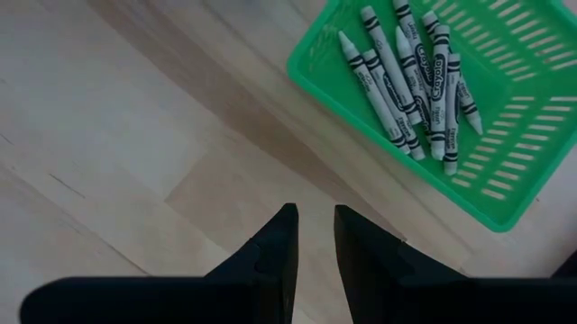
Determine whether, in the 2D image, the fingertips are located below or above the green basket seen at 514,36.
Below

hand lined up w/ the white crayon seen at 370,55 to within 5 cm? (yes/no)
No

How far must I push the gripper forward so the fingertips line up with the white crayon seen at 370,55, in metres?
0.107 m

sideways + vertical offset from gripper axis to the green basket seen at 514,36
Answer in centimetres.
Right 12.4 cm; up 6.6 cm

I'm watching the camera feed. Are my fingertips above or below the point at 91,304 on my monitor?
Above

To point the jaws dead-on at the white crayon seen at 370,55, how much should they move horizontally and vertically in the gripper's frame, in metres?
Right 0.041 m; up 0.055 m

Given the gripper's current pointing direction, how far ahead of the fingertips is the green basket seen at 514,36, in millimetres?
96 mm

